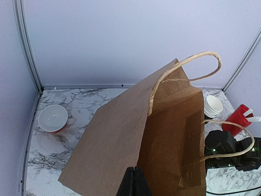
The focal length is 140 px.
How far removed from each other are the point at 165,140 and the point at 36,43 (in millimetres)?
589

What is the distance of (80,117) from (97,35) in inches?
13.02

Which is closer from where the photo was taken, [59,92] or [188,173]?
[188,173]

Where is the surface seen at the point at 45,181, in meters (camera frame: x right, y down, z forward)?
(-0.285, 0.262, 0.336)

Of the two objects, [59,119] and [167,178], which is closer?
[167,178]

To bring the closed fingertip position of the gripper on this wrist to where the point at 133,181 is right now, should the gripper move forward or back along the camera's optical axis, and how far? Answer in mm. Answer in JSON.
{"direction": "back", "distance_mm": 20}

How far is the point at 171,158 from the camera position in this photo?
0.727 feet

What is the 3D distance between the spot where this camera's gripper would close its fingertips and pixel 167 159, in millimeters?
155

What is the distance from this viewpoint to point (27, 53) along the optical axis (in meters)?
0.440

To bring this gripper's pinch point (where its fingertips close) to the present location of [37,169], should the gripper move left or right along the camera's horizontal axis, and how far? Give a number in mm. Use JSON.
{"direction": "left", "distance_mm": 326}

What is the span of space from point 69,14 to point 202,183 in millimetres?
591

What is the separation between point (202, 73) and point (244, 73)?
0.336 metres

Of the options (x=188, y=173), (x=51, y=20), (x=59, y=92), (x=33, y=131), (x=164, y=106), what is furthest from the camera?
(x=59, y=92)

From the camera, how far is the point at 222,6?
1.409 ft

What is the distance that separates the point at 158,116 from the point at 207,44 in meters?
0.536

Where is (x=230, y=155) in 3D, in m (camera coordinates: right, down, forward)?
(0.242, 0.136, 0.266)

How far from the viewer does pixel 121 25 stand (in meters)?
0.470

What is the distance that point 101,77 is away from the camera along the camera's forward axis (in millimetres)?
645

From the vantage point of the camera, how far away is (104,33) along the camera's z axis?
0.485 metres

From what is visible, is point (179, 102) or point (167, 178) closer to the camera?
point (167, 178)

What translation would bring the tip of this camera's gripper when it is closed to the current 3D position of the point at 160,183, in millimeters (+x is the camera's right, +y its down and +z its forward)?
(45, 84, 103)

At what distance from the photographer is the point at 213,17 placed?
475 mm

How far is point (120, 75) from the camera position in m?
0.656

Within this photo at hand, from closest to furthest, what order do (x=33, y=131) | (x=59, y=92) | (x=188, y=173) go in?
(x=188, y=173) < (x=33, y=131) < (x=59, y=92)

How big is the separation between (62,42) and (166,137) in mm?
510

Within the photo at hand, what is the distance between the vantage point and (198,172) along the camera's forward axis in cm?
17.2

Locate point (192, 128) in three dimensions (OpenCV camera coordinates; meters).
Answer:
(0.109, 0.051, 0.233)
